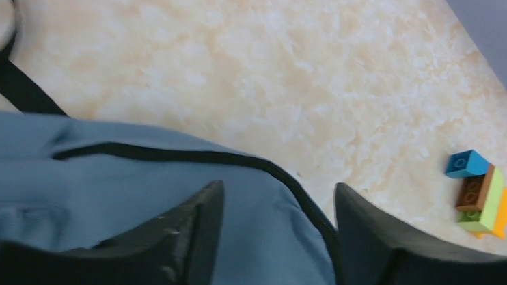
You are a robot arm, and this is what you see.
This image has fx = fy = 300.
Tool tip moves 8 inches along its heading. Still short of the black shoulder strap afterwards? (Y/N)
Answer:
N
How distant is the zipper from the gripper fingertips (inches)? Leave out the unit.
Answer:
4.2
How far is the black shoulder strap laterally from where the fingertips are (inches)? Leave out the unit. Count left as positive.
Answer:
9.7
